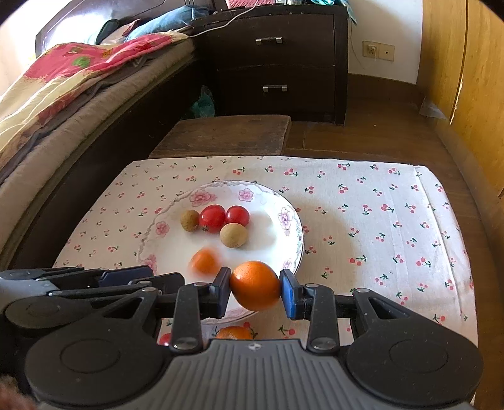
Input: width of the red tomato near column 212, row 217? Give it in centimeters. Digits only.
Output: 3.1
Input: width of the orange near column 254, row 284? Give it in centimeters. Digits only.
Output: 2.7
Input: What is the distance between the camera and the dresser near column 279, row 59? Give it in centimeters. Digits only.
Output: 70.9
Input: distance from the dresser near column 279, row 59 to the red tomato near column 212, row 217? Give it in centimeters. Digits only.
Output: 74.0
